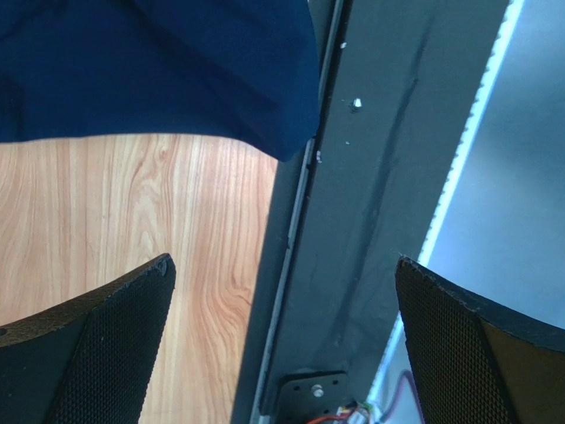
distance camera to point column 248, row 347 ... 0.32 m
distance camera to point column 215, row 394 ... 0.33 m
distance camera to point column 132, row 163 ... 0.23 m
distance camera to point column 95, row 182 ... 0.23 m
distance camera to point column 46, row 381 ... 0.07 m
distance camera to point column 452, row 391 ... 0.10 m
